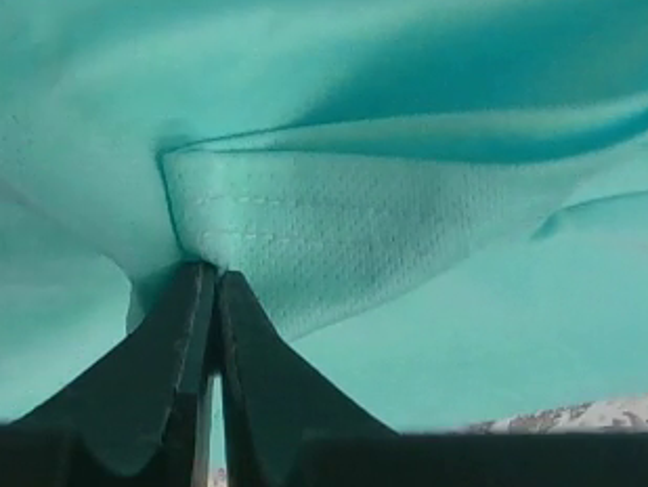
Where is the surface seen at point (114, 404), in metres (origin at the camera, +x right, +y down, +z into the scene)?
(-0.021, 0.016, 0.082)

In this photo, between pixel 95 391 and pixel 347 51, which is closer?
pixel 95 391

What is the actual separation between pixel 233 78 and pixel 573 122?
0.09m

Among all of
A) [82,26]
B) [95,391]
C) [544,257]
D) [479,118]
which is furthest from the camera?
[544,257]

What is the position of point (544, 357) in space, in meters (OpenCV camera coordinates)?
(0.078, 0.041, 0.312)

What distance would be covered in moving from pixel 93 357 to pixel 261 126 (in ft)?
0.24

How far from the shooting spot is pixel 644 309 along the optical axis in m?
0.32

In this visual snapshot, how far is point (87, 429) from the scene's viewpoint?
0.07m

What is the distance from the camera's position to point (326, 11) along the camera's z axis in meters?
0.17

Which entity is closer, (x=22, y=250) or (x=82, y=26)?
(x=82, y=26)

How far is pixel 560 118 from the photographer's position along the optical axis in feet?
0.65

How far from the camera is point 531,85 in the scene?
0.643ft

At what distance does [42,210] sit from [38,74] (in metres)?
0.03

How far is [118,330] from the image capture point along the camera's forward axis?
19.6 centimetres

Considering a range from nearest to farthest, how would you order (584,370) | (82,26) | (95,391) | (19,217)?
(95,391) < (82,26) < (19,217) < (584,370)

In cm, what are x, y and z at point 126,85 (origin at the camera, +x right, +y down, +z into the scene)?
(-3.8, -3.0, 15.3)

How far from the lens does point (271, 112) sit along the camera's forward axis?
0.560 ft

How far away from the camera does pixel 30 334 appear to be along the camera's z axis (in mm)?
184

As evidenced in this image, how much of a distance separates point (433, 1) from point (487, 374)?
0.16m

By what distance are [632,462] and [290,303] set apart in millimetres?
128

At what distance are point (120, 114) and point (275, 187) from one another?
0.03 metres

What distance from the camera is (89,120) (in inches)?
5.95

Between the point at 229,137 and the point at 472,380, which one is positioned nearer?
the point at 229,137
